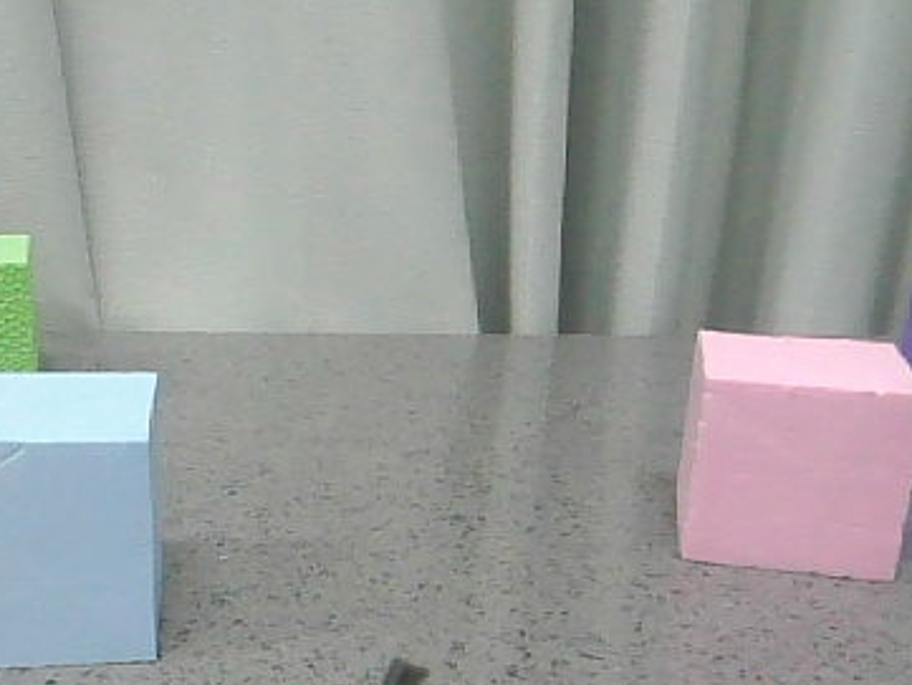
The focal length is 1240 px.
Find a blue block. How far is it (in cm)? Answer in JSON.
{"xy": [24, 471], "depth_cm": 29.6}
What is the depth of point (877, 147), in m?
0.628
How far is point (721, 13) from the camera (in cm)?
60.6
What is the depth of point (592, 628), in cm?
34.2
